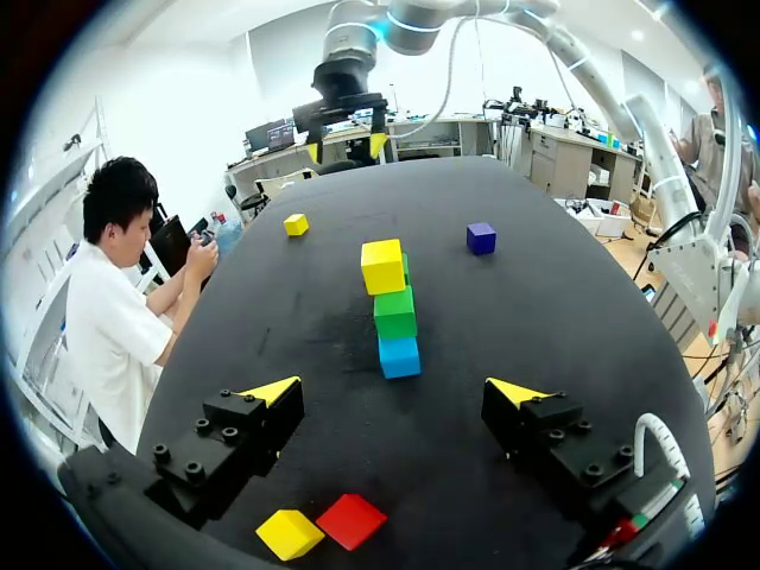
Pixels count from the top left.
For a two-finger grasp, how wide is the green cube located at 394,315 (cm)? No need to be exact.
3 cm
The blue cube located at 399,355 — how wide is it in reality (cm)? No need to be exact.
3 cm
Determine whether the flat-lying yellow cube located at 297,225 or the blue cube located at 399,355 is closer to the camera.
the blue cube
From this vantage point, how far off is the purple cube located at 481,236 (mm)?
297 mm
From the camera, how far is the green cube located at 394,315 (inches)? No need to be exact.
7 in
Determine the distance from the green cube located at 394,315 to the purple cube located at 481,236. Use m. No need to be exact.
0.18 m
